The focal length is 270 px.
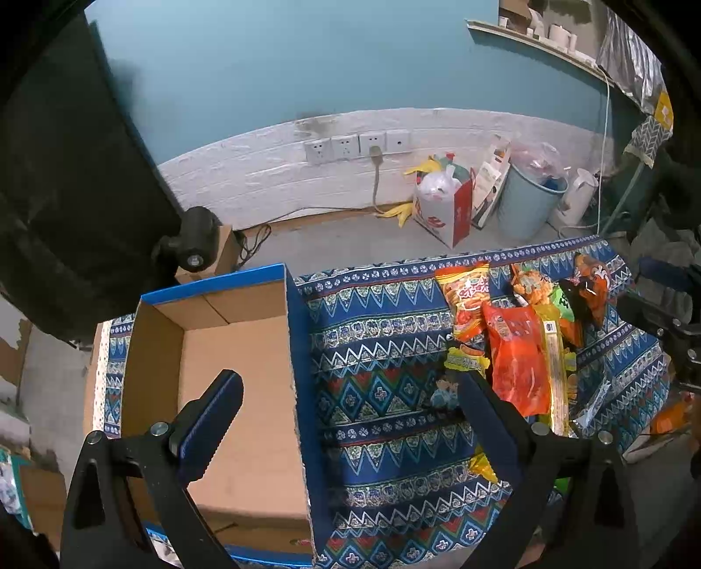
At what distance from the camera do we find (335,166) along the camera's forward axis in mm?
815

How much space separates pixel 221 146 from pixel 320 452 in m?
0.843

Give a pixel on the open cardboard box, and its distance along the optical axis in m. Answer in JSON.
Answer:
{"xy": [261, 409], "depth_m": 0.317}

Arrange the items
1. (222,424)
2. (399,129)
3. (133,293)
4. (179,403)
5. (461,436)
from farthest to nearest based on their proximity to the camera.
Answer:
(399,129) → (133,293) → (179,403) → (461,436) → (222,424)

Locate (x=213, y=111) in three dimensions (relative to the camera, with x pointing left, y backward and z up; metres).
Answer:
(0.393, -0.570, 0.533)

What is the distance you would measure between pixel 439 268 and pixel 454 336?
94 mm

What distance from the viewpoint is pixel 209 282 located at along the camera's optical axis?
0.293 metres

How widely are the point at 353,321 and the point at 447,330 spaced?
130 millimetres

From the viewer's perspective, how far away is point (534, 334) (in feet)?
0.929

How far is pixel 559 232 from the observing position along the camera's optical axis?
2.912 feet

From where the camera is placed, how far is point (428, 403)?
29.8 cm

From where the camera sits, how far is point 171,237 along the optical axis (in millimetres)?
766

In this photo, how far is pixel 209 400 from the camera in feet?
0.256

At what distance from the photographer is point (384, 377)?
1.016ft

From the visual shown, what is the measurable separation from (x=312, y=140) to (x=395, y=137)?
0.855 ft

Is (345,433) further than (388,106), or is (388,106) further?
(388,106)

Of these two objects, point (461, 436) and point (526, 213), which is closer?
point (461, 436)

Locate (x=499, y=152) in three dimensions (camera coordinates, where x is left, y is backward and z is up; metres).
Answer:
(-0.519, -0.722, 0.491)
